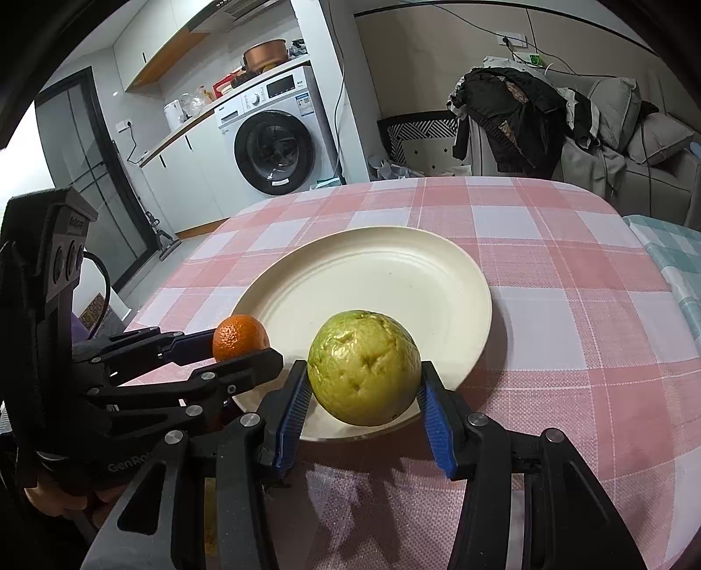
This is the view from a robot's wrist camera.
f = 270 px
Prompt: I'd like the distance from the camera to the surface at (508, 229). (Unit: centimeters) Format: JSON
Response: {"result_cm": 25.0}

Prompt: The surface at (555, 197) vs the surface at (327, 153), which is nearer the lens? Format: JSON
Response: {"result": "surface at (555, 197)"}

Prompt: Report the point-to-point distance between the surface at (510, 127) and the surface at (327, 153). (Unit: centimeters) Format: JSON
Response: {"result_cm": 81.5}

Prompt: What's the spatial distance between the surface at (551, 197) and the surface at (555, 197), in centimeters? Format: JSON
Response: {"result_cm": 0.9}

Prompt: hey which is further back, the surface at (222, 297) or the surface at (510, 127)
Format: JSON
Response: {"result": "surface at (510, 127)"}

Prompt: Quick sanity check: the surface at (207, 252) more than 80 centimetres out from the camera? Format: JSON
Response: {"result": false}

